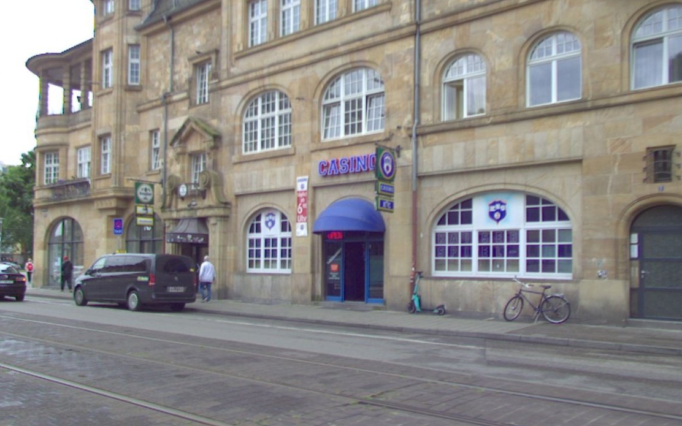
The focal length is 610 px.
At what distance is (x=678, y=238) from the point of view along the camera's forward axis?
14502 millimetres

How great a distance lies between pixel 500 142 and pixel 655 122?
12.4 ft

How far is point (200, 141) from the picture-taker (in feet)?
82.4

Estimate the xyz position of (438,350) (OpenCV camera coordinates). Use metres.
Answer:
(1.80, 2.50, 11.37)

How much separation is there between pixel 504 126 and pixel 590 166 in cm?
257

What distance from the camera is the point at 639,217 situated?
1502 centimetres

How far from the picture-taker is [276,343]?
1165cm

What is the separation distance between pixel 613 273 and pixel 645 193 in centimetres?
195

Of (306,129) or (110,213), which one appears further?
(110,213)

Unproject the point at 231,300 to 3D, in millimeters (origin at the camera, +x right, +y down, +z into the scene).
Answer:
(-4270, 3285, 23425)

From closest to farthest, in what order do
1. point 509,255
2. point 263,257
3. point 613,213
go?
point 613,213 < point 509,255 < point 263,257

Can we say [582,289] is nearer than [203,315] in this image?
Yes

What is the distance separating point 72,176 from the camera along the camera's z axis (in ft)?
105

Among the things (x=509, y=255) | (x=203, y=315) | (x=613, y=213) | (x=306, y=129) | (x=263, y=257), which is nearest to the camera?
(x=613, y=213)

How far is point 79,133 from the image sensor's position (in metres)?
31.9

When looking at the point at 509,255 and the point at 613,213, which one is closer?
the point at 613,213

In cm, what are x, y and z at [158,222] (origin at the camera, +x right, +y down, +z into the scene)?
(-947, 46, 3123)

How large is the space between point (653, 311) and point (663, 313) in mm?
230

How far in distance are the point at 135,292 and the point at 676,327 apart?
14997 millimetres

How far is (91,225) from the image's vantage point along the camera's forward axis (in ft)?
97.6

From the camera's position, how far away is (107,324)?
48.9ft

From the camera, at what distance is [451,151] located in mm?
17961

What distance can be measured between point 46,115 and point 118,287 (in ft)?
57.2
